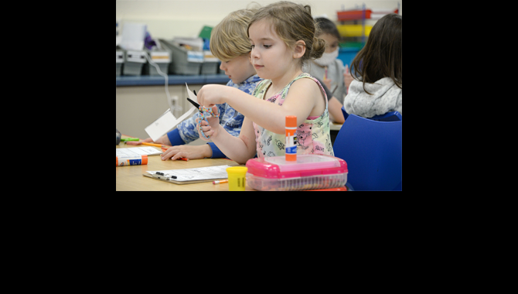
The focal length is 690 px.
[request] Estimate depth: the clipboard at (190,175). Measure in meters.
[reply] About 1.63 m.
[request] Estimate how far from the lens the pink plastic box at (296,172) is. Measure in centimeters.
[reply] It's roughly 137 cm from the lens.
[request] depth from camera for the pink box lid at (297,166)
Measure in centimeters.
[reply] 137 cm or so.
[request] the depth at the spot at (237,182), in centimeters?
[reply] 143 cm, roughly.
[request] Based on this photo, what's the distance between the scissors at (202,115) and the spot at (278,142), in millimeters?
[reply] It comes to 206 mm.
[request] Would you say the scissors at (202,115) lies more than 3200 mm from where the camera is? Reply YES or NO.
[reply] NO
